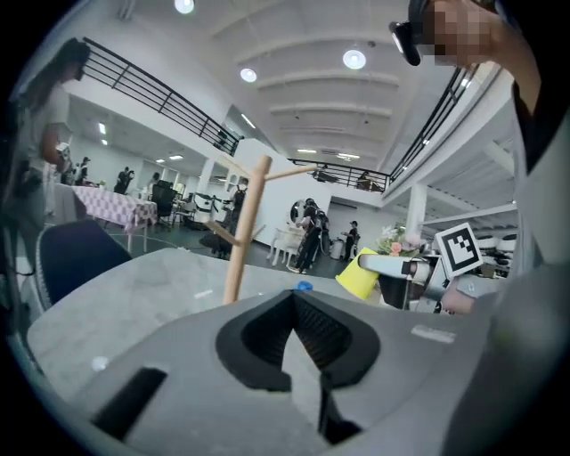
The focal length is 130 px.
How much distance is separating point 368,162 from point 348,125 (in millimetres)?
2973

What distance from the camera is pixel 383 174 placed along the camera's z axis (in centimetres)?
445.8

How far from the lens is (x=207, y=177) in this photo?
416.0cm

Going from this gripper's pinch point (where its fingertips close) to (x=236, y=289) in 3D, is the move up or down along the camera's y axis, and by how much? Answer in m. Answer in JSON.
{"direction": "down", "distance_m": 0.038}

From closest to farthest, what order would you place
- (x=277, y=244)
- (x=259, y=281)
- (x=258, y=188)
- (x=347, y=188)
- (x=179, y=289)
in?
(x=258, y=188) → (x=179, y=289) → (x=259, y=281) → (x=277, y=244) → (x=347, y=188)

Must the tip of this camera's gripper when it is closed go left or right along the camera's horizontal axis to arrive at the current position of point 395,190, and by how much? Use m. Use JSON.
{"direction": "right", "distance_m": 3.016}

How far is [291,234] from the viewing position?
2906 mm

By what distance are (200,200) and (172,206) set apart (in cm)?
85.2

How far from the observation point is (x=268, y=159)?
0.553ft

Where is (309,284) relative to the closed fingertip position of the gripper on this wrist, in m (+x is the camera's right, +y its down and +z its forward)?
(0.058, 0.152, 0.316)

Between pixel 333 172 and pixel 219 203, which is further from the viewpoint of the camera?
pixel 333 172

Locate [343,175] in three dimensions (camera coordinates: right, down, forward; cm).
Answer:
(220.8, -201.2, 517.2)

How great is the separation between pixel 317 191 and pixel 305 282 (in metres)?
3.639

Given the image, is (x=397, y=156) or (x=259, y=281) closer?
(x=259, y=281)

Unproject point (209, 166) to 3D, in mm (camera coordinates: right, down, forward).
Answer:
(-2838, -2008, 4147)

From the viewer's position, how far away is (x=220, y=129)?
13.911 ft

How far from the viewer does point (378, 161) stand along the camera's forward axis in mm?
6373

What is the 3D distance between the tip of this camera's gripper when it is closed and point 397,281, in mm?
196

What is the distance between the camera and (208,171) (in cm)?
415.1

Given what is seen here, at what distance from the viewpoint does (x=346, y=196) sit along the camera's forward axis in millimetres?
4805

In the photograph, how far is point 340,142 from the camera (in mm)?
6794

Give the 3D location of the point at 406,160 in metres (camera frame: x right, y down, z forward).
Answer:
(3.424, -1.849, 2.991)

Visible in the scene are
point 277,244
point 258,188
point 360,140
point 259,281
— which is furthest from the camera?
point 360,140

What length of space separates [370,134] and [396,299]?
7.879 meters

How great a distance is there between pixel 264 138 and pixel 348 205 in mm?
5889

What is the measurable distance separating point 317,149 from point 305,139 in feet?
3.328

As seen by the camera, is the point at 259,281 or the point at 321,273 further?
the point at 321,273
